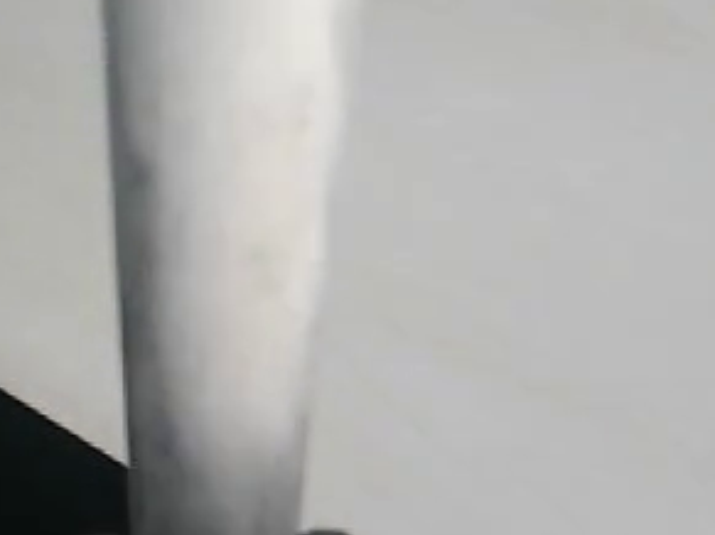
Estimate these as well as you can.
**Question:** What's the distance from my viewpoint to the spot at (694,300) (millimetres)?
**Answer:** 294

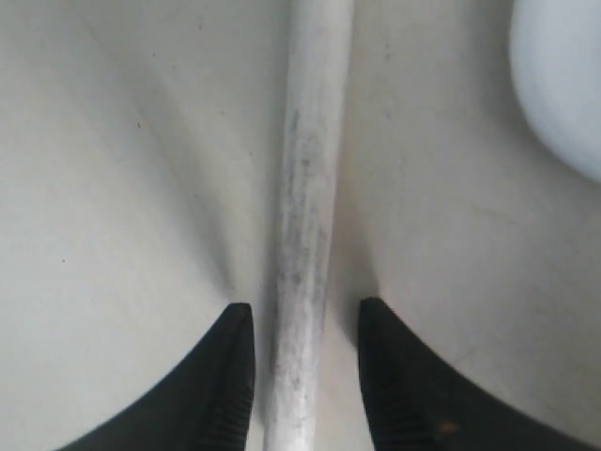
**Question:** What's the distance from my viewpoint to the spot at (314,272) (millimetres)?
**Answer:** 119

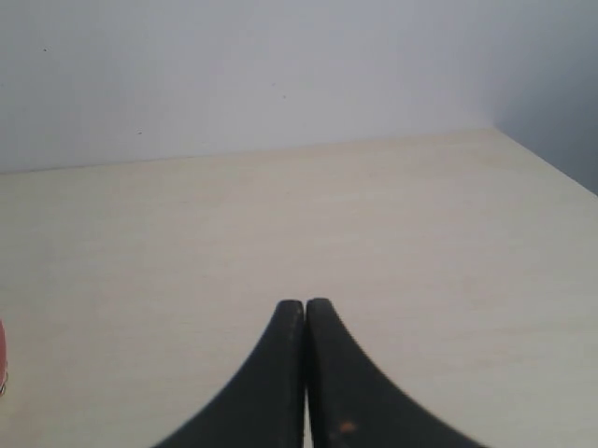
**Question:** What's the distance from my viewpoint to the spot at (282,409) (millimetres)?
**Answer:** 70

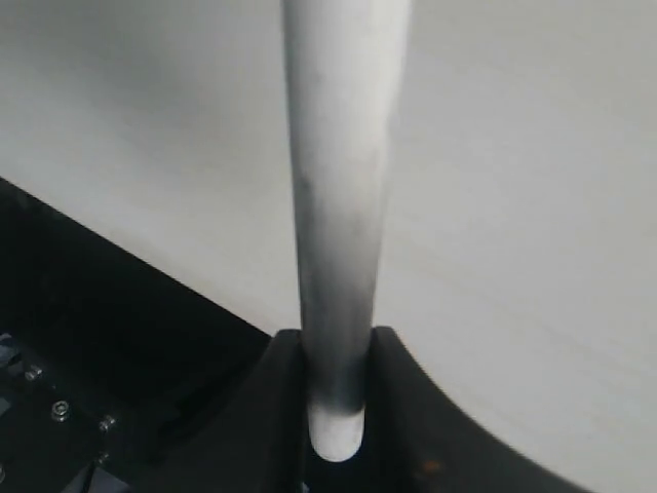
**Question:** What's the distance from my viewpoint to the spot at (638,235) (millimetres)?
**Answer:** 150

